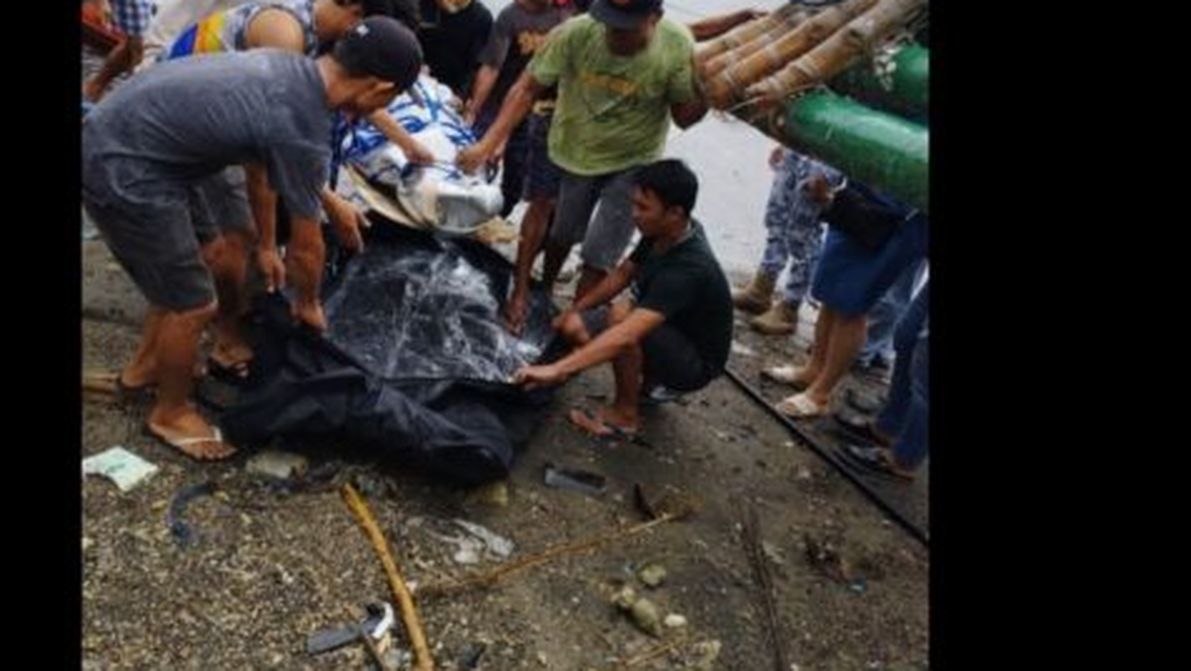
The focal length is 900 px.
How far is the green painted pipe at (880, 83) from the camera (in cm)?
337.9
